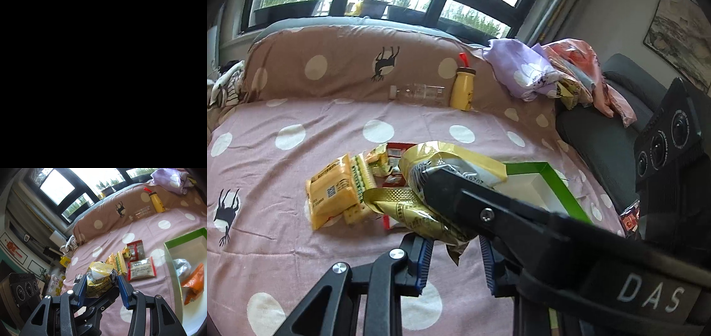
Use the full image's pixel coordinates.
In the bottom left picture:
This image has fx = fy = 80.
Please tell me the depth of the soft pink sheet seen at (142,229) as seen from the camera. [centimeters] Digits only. 35.2
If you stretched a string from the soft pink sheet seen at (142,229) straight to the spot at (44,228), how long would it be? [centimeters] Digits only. 140.6
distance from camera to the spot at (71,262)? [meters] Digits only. 0.584
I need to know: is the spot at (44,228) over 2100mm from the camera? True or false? False.
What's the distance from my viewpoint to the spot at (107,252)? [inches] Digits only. 16.2
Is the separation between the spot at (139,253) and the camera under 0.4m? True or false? True.
